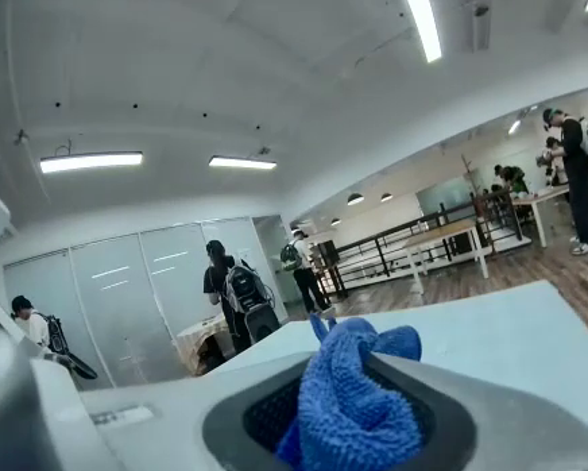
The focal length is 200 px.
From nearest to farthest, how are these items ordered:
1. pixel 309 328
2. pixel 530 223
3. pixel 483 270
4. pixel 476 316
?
pixel 476 316, pixel 309 328, pixel 483 270, pixel 530 223

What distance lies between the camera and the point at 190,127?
3.171 meters

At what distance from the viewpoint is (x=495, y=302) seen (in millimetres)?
381

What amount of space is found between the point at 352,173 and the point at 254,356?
3899mm

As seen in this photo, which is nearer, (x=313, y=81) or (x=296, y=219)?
(x=313, y=81)

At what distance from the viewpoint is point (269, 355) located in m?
0.764

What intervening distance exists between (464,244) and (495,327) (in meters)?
3.752

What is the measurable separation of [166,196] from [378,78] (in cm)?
425.4

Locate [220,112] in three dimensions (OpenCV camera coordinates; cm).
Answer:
(-125.5, -197.0, 312.9)

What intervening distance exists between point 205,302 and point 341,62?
4463 mm

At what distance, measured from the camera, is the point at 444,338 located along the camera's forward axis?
15.23 inches

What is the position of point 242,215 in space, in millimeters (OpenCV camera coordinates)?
(-1119, -436, 4482)

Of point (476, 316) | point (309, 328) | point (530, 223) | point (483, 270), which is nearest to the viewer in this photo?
point (476, 316)

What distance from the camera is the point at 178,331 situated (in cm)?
297.5

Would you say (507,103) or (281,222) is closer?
(507,103)

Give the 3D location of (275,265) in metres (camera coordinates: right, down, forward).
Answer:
(-0.451, 0.712, 4.987)

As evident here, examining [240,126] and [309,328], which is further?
[240,126]

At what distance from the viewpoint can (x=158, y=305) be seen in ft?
9.528

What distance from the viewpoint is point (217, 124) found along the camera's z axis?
336.3cm

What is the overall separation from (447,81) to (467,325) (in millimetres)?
4139

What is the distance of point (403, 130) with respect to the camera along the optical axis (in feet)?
10.290

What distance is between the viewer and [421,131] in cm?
293.9

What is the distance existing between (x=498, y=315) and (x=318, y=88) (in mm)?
3907
